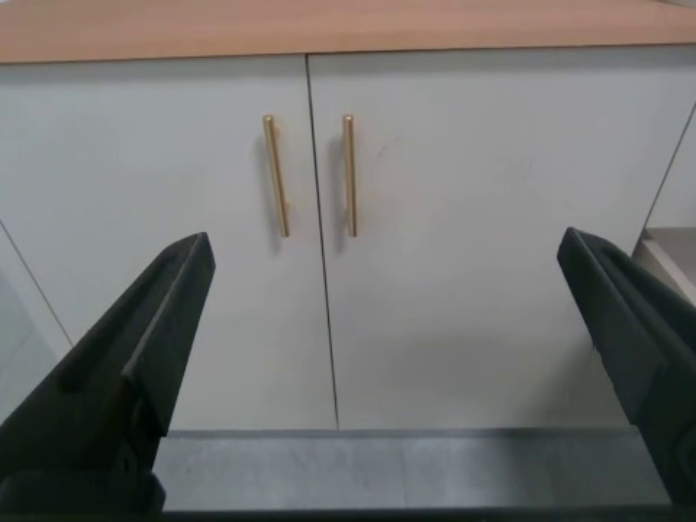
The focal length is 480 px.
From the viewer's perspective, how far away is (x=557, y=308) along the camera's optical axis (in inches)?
25.34

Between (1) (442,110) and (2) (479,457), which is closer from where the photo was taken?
(1) (442,110)

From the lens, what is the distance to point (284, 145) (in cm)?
48.9

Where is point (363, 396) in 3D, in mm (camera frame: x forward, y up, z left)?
(772, -221, -24)

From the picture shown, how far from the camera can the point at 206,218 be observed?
546 millimetres

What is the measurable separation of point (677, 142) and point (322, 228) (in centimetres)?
39.4

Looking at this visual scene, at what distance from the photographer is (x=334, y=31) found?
1.346 ft

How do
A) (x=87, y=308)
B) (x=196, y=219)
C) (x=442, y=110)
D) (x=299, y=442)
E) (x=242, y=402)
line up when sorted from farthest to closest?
(x=299, y=442) → (x=242, y=402) → (x=87, y=308) → (x=196, y=219) → (x=442, y=110)

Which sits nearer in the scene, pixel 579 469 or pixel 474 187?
pixel 474 187

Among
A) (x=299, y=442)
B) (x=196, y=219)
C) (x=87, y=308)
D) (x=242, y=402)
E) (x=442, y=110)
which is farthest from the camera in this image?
(x=299, y=442)

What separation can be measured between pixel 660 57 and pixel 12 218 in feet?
2.318

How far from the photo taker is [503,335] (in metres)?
0.679

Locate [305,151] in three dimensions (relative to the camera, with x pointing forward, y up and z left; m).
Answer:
(0.492, 0.115, 0.045)

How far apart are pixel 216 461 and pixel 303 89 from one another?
0.732 m

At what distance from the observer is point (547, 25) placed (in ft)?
1.367

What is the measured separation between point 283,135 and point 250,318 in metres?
0.275

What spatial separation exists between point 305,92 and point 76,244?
343mm

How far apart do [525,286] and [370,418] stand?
36.4 cm

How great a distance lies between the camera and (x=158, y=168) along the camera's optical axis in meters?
0.506

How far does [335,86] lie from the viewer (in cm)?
44.8

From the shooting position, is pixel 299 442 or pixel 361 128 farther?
pixel 299 442

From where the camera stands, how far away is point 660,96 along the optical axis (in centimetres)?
45.6

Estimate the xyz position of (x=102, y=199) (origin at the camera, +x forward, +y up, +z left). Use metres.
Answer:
(0.530, 0.070, 0.278)
